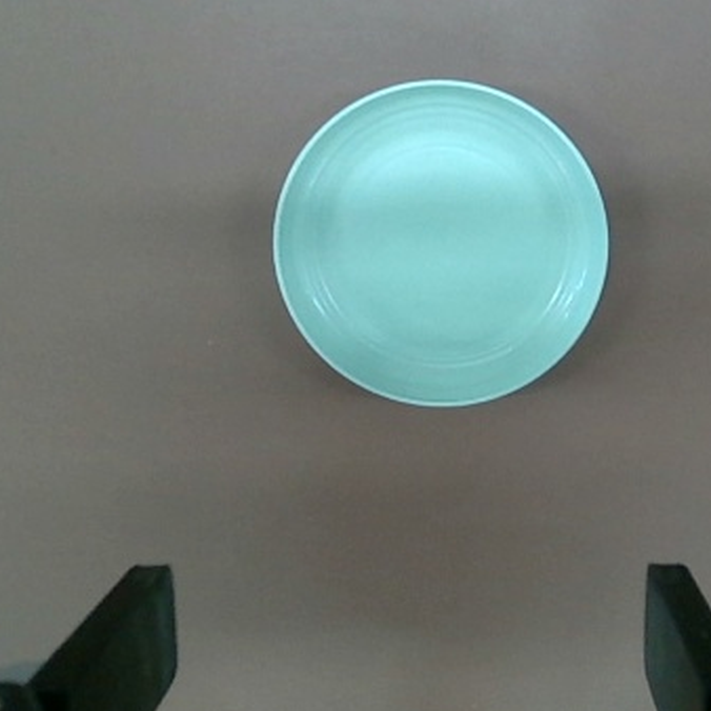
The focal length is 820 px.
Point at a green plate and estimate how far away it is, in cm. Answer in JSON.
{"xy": [440, 224], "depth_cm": 49.5}
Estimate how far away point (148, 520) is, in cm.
55.0
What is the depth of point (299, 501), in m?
0.547
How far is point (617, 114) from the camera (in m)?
0.485
